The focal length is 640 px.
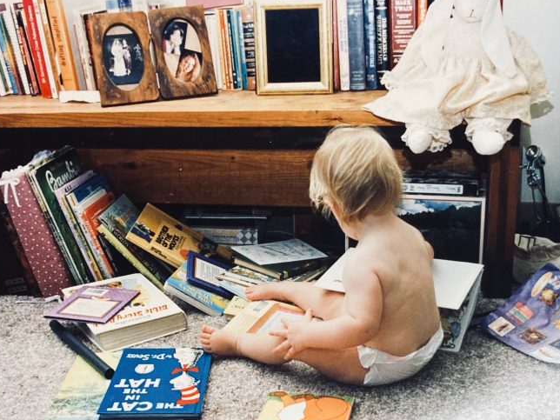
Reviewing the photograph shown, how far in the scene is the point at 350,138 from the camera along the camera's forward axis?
1126 mm

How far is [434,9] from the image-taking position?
144 centimetres

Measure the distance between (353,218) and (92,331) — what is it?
64 centimetres

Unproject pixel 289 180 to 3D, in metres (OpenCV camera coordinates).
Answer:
(0.02, -0.08, 1.67)

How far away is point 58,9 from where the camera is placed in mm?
1664

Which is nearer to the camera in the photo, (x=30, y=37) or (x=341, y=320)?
(x=341, y=320)

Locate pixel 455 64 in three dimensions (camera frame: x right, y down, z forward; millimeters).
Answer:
(388, -321, 1424)

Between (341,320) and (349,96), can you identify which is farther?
(349,96)

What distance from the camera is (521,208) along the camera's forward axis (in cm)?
180

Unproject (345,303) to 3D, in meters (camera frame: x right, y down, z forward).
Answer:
(0.12, 0.17, 1.16)

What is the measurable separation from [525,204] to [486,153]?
51 centimetres

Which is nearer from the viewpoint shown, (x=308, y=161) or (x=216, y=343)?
(x=216, y=343)

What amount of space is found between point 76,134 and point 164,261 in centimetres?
54

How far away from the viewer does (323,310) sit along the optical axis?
54.5 inches

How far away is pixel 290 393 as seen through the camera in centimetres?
120

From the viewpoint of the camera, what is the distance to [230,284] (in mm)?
1543

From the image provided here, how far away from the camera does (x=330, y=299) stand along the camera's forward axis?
4.54ft

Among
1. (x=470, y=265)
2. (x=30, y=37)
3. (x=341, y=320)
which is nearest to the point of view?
(x=341, y=320)

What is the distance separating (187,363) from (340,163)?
52 cm

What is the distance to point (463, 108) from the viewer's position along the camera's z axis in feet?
4.51

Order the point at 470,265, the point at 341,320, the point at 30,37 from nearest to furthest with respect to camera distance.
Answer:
the point at 341,320 → the point at 470,265 → the point at 30,37

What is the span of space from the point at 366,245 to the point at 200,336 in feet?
1.46

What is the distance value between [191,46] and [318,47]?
13.0 inches
